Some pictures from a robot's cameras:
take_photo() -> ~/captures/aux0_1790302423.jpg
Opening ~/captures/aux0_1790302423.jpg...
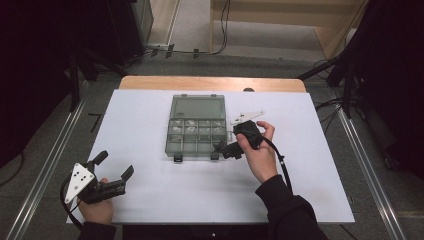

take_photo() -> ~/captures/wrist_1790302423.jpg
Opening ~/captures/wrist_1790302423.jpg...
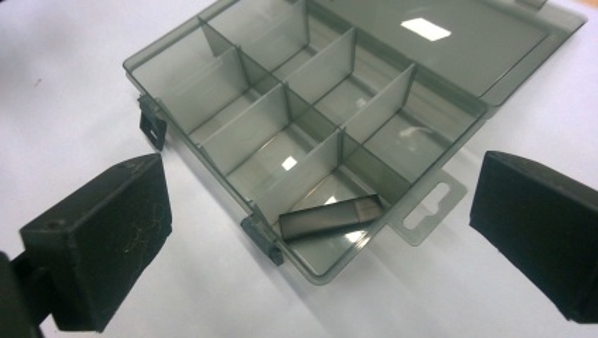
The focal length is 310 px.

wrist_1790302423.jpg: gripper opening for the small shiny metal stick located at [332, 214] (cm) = 1.7
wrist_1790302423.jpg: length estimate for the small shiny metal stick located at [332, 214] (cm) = 6.0
